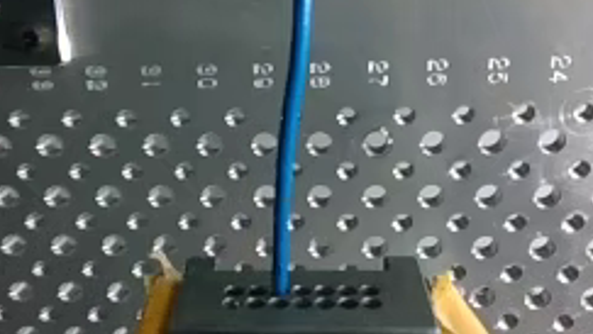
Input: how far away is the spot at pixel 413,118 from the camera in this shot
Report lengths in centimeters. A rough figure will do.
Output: 26 centimeters, roughly.
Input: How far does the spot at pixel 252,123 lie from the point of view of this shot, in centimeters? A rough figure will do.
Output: Roughly 26 centimeters from the viewpoint.
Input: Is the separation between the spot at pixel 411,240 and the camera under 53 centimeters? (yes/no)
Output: Yes
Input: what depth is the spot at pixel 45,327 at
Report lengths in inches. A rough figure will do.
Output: 12 inches or so.
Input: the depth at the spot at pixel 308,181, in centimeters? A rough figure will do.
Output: Its depth is about 27 centimeters.
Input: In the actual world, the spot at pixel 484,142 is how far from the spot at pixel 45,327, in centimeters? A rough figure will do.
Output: About 19 centimeters.
